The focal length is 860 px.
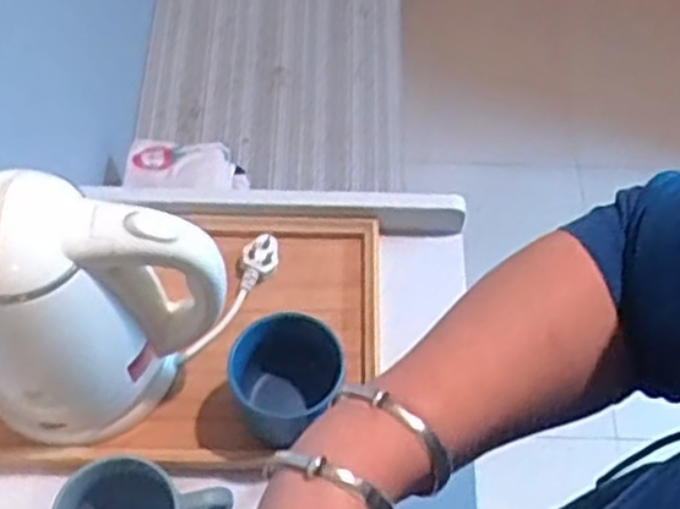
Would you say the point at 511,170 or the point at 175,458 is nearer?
the point at 175,458

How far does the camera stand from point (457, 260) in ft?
2.447

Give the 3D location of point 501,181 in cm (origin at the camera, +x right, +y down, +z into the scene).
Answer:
(28.0, -12.6, 149.4)

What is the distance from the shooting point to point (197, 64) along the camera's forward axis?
3.796ft

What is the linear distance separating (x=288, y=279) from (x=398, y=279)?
0.345 ft

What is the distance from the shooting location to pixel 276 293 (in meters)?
0.706

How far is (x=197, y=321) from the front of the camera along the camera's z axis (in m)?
0.600

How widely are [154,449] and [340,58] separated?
0.680 m

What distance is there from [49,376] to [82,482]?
0.073 metres

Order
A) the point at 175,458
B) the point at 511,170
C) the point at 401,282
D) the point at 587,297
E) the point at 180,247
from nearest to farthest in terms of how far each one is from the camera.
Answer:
the point at 587,297
the point at 180,247
the point at 175,458
the point at 401,282
the point at 511,170

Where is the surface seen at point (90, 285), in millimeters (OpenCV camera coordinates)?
(-152, 19, 528)

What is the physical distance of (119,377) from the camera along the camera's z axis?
0.594 m

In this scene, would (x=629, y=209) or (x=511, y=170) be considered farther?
(x=511, y=170)

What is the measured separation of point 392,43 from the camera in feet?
4.017

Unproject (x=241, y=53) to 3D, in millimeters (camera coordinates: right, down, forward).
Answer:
(-132, -271, 1175)

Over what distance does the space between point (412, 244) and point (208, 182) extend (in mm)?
382

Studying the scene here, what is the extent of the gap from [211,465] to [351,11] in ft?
2.339

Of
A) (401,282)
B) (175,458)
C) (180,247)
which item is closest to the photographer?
(180,247)

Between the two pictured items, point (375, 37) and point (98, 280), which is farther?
point (375, 37)

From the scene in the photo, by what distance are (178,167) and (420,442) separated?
747 mm

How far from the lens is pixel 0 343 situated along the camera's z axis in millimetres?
534

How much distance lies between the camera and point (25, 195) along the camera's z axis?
510 millimetres

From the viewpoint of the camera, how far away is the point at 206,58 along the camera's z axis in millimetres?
1160
